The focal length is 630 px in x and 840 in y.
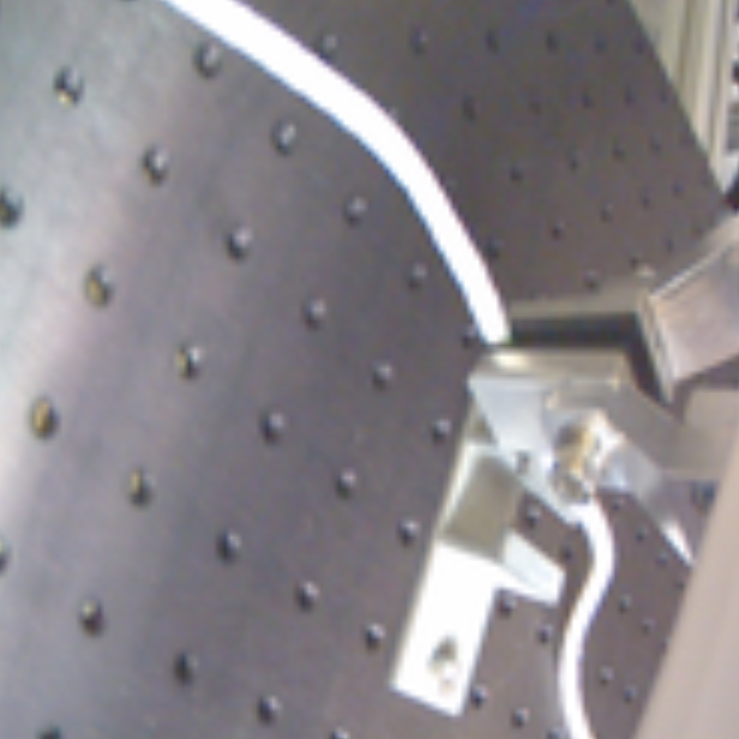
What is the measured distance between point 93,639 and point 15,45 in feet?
0.328

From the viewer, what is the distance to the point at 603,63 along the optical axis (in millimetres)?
242

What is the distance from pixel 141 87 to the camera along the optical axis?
134 millimetres

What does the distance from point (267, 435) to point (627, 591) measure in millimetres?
174

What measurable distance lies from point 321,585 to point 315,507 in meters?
0.016

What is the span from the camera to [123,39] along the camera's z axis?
13.1 centimetres

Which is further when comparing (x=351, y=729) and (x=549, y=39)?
(x=549, y=39)

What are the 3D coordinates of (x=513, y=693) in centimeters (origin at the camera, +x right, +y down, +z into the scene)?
(5.0, 8.5, 20.5)

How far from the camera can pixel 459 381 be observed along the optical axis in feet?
0.623

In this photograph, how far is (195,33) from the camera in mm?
141

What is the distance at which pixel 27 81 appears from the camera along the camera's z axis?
0.119 meters

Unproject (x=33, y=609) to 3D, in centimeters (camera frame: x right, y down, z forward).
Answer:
(-7.2, 3.9, 11.9)

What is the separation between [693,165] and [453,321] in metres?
0.186

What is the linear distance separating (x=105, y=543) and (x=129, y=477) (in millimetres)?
12

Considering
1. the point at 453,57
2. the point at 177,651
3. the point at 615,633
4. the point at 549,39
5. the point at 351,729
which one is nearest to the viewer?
the point at 177,651

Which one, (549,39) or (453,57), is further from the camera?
(549,39)

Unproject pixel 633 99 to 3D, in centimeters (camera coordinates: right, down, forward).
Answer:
(11.8, -9.0, 25.5)

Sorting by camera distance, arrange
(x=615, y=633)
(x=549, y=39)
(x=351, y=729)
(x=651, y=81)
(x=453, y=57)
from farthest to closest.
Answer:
(x=651, y=81)
(x=615, y=633)
(x=549, y=39)
(x=453, y=57)
(x=351, y=729)

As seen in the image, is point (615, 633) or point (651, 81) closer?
point (615, 633)

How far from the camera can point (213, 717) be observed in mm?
143

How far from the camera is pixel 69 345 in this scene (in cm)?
12.5

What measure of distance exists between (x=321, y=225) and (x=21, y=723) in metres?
0.116

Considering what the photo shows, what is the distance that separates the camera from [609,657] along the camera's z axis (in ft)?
0.791
